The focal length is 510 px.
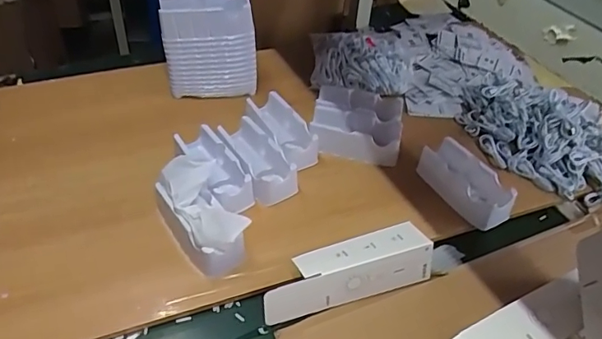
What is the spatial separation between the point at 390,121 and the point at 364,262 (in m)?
0.34

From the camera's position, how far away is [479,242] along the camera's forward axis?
81.4 cm

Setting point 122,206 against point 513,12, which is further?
point 122,206

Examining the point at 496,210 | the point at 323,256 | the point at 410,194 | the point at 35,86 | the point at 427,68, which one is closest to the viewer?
the point at 323,256

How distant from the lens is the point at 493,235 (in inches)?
32.35

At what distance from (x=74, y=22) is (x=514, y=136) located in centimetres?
191.9

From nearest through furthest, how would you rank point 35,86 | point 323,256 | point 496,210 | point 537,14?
point 537,14, point 323,256, point 496,210, point 35,86

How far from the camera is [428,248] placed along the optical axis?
69.2 cm

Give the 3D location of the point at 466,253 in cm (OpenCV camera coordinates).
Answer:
(26.2, 13.2, 80.0)

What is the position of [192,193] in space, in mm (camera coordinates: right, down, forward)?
(-155, 35, 728)

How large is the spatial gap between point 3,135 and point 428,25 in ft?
3.25

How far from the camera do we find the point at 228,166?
2.783 feet

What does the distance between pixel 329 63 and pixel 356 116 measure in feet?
0.56

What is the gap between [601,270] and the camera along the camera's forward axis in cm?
61.6

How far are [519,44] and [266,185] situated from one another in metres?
0.50

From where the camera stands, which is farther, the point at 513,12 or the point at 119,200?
the point at 119,200

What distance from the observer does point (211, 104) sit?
100.3cm

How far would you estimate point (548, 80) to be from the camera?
45.89 inches

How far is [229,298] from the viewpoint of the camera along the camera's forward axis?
68.6 centimetres

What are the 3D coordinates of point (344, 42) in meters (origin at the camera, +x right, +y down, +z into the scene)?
(0.093, -0.273, 1.088)

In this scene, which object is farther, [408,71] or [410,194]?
[408,71]

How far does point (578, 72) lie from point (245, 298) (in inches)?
19.90

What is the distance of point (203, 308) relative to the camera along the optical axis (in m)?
0.68
